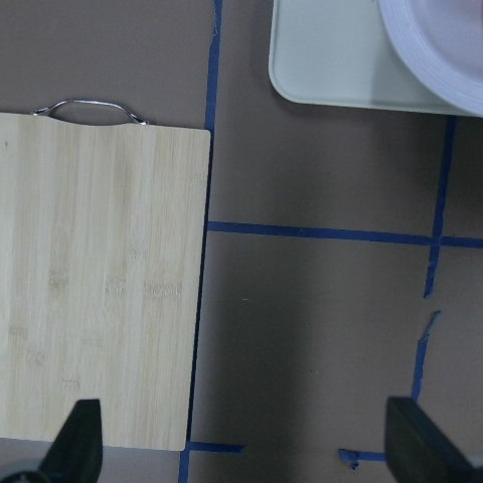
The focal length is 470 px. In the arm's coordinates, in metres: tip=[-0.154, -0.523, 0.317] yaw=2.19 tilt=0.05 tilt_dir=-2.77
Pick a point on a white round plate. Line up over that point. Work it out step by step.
White round plate: pixel (460, 52)
Spot straight below the gripper: (214, 278)
Offset right in the picture ≈ 0.243 m
Offset up in the picture ≈ 0.219 m
Picture right, in the arm's axes = (cos(yaw), sin(yaw)) = (cos(2.19), sin(2.19)) = (-0.580, 0.814)
Picture up, in the arm's axes = (-sin(yaw), cos(yaw)) = (-0.814, -0.580)
Move = offset right × picture right + offset up × picture up = 0.243 × (-0.580, 0.814) + 0.219 × (-0.814, -0.580) = (-0.319, 0.071) m
Target = tip + move = (-0.154, -0.523) + (-0.319, 0.071) = (-0.473, -0.452) m
Distance to move = √((-0.319)² + 0.071²) = 0.327 m
Already lined up (within 0.02 m)? 0.327 ≥ 0.02, so no
